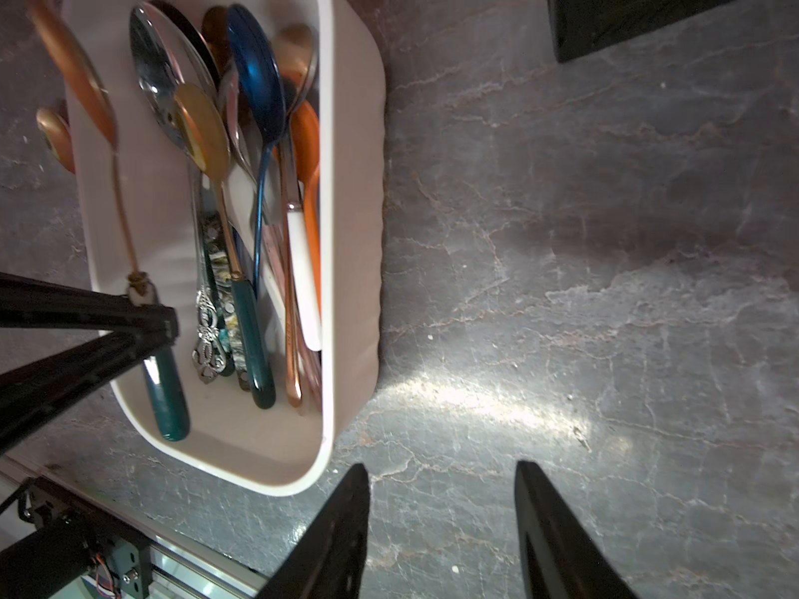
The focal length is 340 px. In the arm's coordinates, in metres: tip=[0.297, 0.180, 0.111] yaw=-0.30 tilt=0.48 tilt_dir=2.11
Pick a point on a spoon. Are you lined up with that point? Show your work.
Spoon: at (205, 140)
Going straight down, the gripper lands at: (508, 366)
Offset right in the picture ≈ -0.164 m
Offset up in the picture ≈ 0.115 m
Picture right, in the arm's axes = (cos(yaw), sin(yaw)) = (cos(-0.30), sin(-0.30)) = (0.955, -0.296)
Picture up, in the arm's axes = (-sin(yaw), cos(yaw)) = (0.296, 0.955)
Move = offset right × picture right + offset up × picture up = -0.164 × (0.955, -0.296) + 0.115 × (0.296, 0.955) = (-0.123, 0.158) m
Goal = tip + move = (0.297, 0.180) + (-0.123, 0.158) = (0.174, 0.338) m
Length of the move = √((-0.123)² + 0.158²) = 0.200 m
Lined up (within 0.02 m)? 0.200 ≥ 0.02, so no
